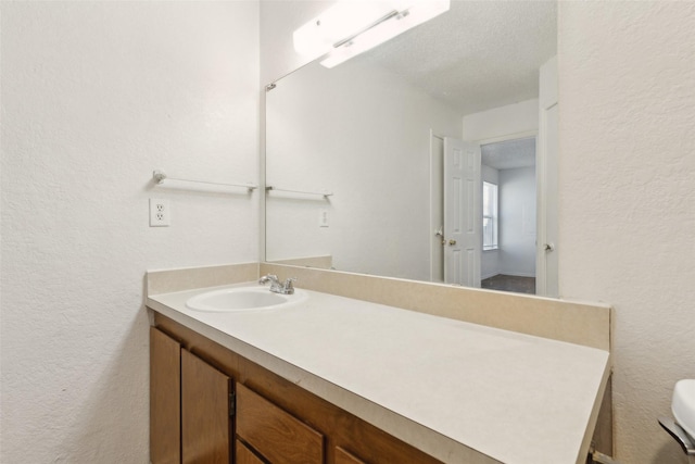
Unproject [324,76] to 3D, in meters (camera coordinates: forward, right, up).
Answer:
(1.48, -0.11, 0.70)

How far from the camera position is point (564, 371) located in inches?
24.8

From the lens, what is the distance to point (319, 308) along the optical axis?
114 cm

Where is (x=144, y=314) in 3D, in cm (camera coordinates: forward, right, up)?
(134, -83, -34)

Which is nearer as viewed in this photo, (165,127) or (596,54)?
(596,54)

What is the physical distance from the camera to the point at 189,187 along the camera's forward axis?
57.1 inches

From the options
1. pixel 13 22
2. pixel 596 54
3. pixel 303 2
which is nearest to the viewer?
pixel 596 54

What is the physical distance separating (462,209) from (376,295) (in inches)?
17.0

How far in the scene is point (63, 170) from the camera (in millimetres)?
1144

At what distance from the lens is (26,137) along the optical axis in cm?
108

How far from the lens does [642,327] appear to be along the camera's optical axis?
0.71 meters

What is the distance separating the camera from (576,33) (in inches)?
31.6

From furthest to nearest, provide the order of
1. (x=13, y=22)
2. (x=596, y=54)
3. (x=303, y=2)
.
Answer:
1. (x=303, y=2)
2. (x=13, y=22)
3. (x=596, y=54)

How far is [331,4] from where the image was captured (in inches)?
54.4

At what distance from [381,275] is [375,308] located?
0.14 m

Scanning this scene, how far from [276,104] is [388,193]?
805mm

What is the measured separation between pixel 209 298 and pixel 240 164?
2.24 ft

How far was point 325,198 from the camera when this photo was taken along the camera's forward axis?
4.94 ft

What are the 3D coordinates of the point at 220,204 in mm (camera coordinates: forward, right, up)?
(1568, -607, 130)

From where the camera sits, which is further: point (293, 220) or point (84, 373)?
point (293, 220)

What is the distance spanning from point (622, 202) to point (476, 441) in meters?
0.64

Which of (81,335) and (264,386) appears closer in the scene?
(264,386)

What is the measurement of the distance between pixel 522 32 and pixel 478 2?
187 millimetres
